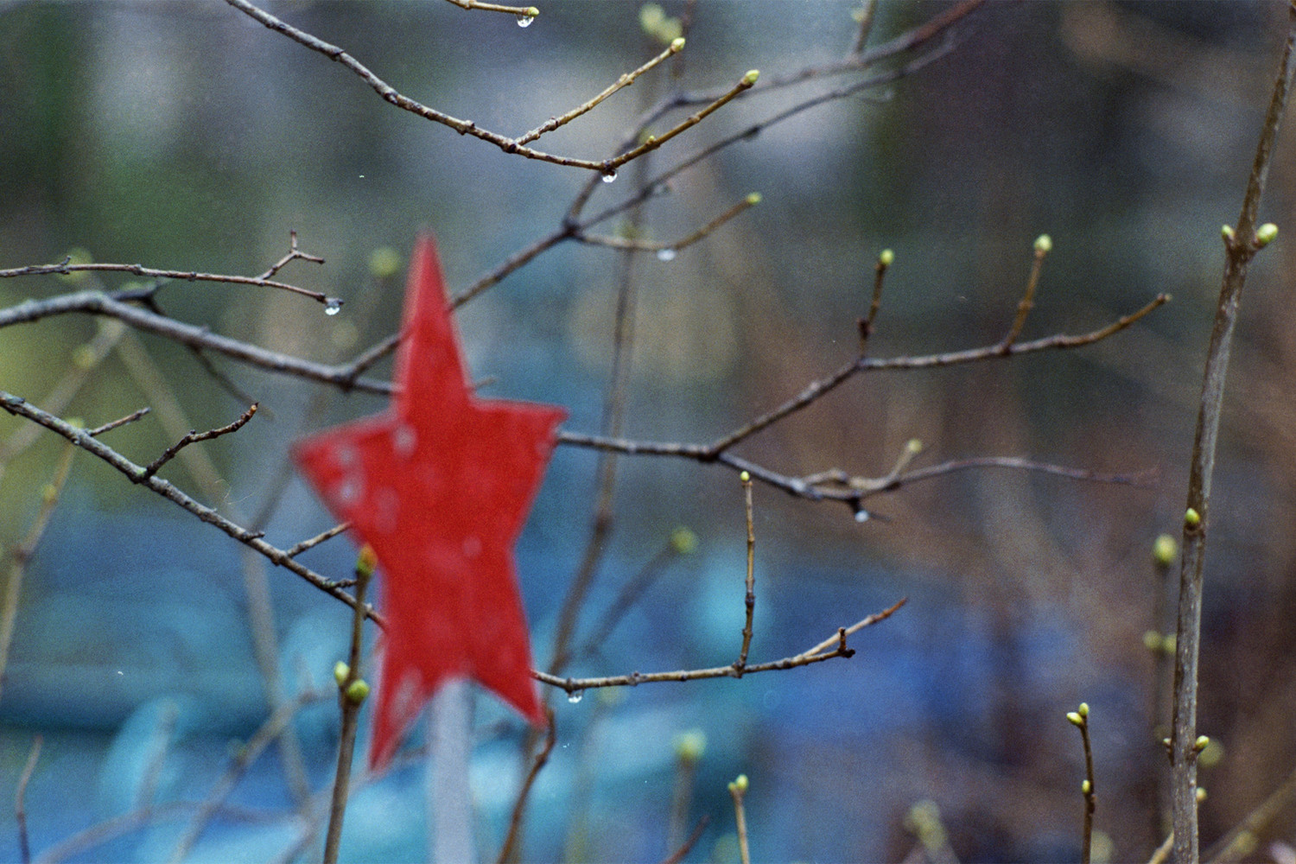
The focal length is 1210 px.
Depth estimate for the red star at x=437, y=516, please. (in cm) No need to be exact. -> 34 centimeters.
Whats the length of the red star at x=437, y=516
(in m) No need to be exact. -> 0.15 meters.
